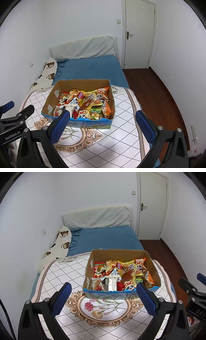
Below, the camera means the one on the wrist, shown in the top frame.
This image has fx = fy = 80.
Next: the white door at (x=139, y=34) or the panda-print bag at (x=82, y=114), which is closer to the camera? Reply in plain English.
The panda-print bag, it seems.
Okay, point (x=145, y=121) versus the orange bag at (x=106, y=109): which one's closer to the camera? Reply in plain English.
That's point (x=145, y=121).
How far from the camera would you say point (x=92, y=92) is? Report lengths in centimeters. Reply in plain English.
I'd estimate 44.5 cm.
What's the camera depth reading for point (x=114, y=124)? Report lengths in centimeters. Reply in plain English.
Somewhere near 35.7 cm.
